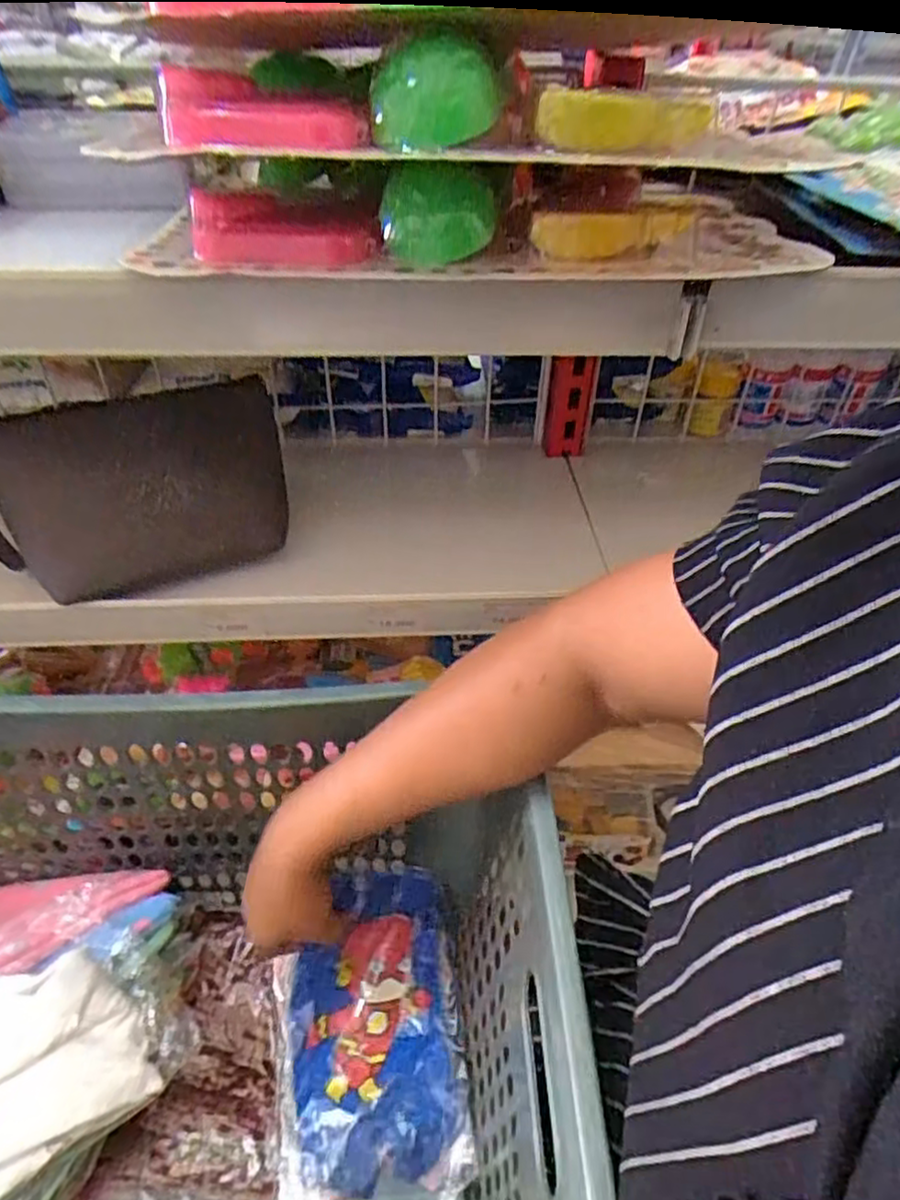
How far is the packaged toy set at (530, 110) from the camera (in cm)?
32.9
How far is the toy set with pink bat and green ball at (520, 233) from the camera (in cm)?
35.8
